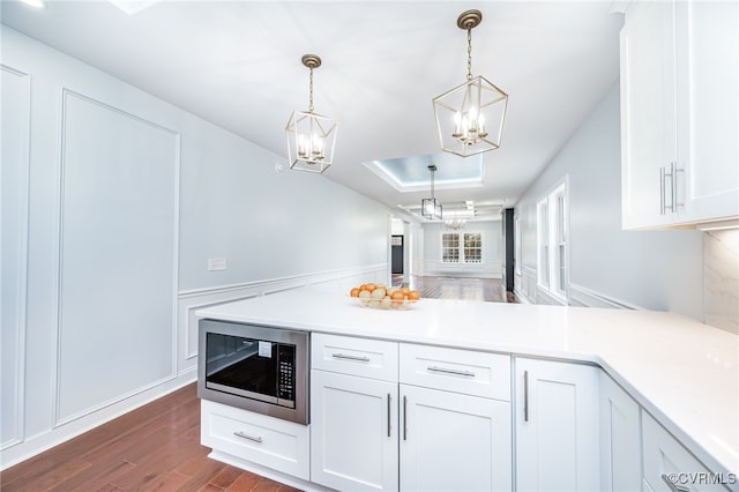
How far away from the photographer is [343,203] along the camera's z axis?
5730mm

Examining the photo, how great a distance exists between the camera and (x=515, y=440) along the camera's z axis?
1.13 m

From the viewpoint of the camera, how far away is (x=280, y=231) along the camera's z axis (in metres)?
3.99

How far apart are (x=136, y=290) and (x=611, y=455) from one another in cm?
299

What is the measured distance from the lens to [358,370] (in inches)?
53.2

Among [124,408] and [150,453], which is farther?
[124,408]

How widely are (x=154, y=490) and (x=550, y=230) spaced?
15.9 feet

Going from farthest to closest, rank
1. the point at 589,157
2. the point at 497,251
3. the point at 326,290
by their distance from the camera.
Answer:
the point at 497,251
the point at 326,290
the point at 589,157

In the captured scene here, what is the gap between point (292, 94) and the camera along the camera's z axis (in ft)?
7.85

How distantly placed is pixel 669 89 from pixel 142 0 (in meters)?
2.21

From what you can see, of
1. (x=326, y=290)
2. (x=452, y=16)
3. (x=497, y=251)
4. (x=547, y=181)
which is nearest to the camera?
(x=452, y=16)

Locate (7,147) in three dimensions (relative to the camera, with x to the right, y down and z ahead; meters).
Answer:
(-2.07, -0.56, 1.71)

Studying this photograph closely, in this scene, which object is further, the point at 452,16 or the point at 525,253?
the point at 525,253

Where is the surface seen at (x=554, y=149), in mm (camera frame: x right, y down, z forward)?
(2221, -1156, 3576)

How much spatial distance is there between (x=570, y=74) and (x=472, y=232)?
10376 millimetres

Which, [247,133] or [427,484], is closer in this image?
[427,484]

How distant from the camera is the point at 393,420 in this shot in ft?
4.23

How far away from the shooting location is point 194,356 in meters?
2.84

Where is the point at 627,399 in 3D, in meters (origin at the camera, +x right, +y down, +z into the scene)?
(0.76, 0.45, 0.88)

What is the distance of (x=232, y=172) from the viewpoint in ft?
10.6

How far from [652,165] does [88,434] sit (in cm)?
350

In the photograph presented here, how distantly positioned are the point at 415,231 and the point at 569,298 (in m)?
9.32

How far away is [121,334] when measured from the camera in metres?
2.26
